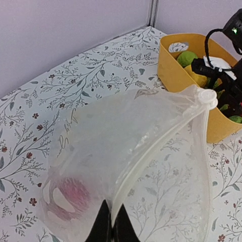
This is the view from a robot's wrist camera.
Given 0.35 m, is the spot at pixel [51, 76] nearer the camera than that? no
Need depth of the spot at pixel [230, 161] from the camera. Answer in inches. 14.1 in, roughly.
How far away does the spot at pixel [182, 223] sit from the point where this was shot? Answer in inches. 11.0 in, roughly.
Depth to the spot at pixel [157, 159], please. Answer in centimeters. It's about 34.9 cm away.
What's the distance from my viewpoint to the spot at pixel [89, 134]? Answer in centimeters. Its depth is about 37.9 cm.
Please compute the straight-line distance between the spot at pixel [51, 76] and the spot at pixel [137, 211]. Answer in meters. 0.429 m
